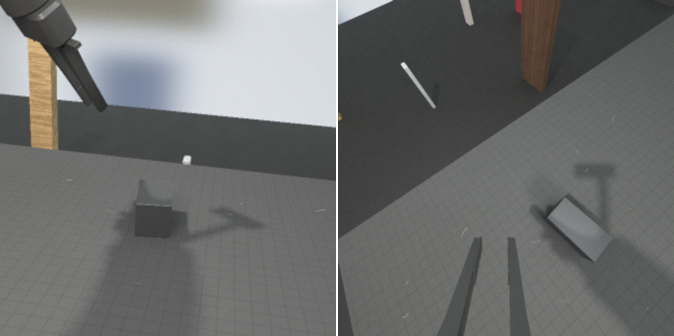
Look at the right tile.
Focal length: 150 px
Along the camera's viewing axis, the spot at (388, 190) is 4.3 feet out.
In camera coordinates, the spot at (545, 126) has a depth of 1.1 feet.
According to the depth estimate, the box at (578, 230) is 0.7 feet from the camera.
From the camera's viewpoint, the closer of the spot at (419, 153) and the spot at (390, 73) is the spot at (419, 153).
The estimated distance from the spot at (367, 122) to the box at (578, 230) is 7.4 feet.
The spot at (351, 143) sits 5.1 feet from the camera.
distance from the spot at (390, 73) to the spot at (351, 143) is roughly 3.4 feet
